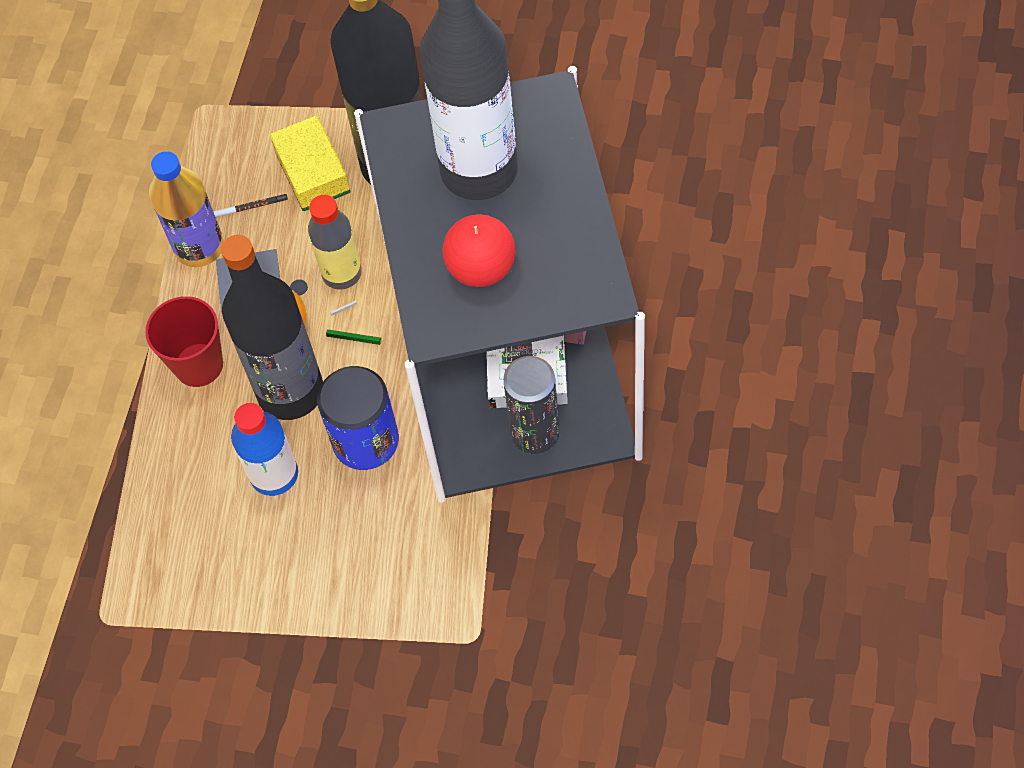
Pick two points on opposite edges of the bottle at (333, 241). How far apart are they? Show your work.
Actual size ≈ 4.4 cm
Endpoints: (313, 247), (352, 236)
Size in the image = √((352 - 313)² + (247 - 236)²) = 41 px
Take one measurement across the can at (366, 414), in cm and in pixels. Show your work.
Actual size ≈ 7.1 cm
Endpoints: (326, 428), (391, 407)
Size in the image = √((391 - 326)² + (428 - 407)²) = 68 px
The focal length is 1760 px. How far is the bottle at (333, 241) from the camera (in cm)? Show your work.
Depth = focal length · actual size / size in the image = 1760 · 4.4 / 41 = 188.9 cm
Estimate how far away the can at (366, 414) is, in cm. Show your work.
Depth = focal length · actual size / size in the image = 1760 · 7.1 / 68 = 183.8 cm
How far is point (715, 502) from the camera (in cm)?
187.0
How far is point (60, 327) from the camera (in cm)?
286.5
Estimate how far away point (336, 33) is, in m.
1.872
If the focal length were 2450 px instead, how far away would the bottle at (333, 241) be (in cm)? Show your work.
Depth = focal length · actual size / size in the image = 2450 · 4.4 / 41 = 262.9 cm
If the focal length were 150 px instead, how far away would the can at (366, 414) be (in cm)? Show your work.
Depth = focal length · actual size / size in the image = 150 · 7.1 / 68 = 15.7 cm
